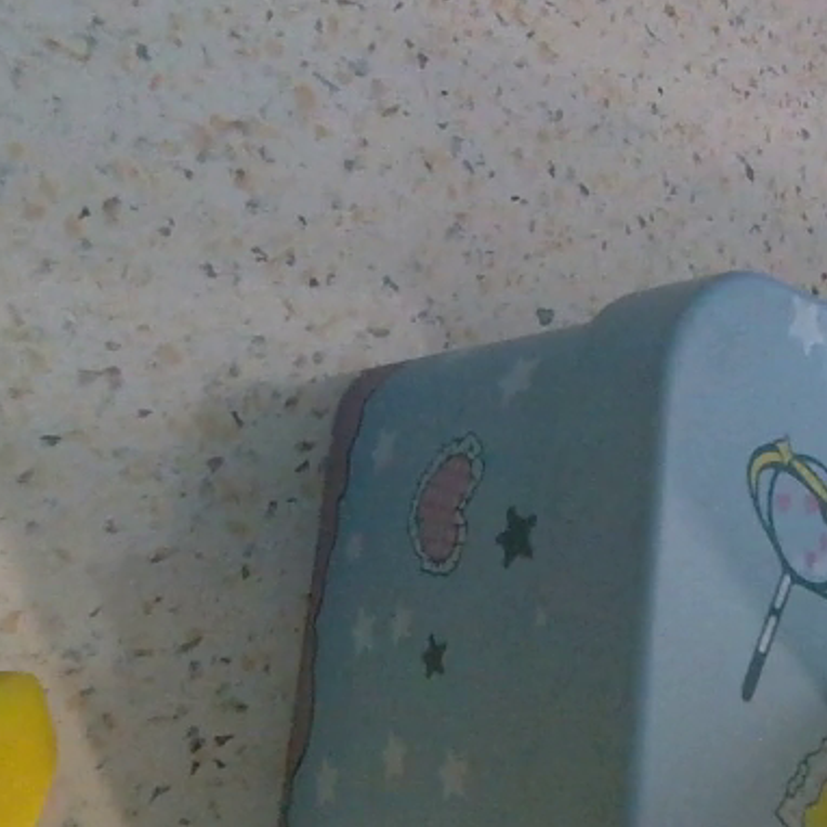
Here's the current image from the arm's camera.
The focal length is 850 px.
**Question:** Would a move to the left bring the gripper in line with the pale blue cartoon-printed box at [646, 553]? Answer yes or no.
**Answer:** no

